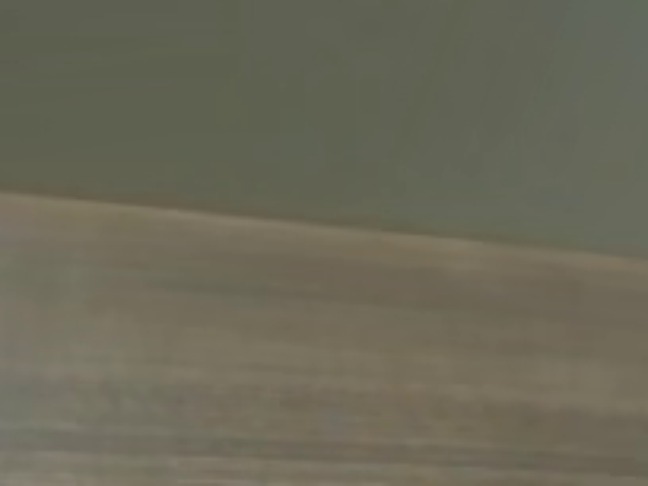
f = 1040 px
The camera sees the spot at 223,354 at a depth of 478 millimeters.
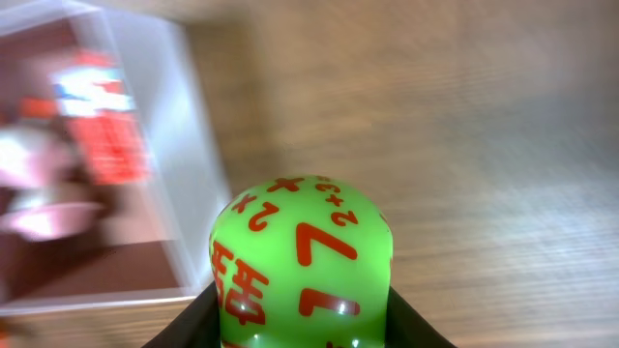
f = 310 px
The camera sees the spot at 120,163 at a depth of 213 millimeters.
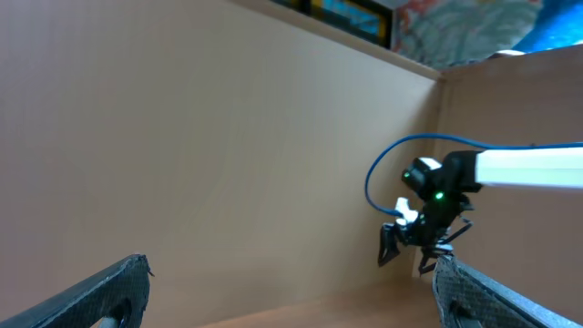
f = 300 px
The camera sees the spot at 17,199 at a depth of 485 millimeters.
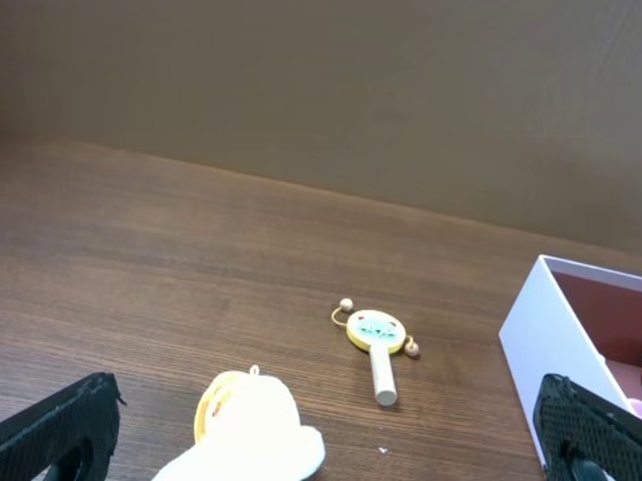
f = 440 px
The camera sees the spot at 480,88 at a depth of 534 millimeters.
